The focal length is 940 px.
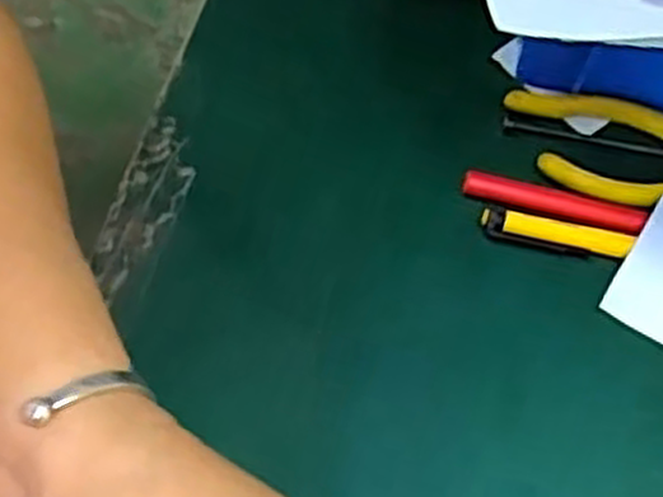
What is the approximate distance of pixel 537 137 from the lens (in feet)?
1.282

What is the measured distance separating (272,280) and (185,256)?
3.5 centimetres

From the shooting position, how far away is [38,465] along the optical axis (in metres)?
0.203

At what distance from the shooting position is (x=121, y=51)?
4.403ft

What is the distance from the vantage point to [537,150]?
385 mm

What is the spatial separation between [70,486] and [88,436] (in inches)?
0.46

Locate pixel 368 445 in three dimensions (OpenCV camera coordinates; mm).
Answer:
(13, 70, 327)

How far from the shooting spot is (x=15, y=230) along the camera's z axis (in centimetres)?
24.7

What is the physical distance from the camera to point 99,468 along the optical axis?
0.198 metres

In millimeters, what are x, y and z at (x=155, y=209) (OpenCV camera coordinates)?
(-68, -15, 361)

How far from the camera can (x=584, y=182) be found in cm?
37.6

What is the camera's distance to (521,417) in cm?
33.3

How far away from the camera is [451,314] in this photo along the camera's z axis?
362mm

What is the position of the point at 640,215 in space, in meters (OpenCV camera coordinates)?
(0.116, -0.011, 0.369)
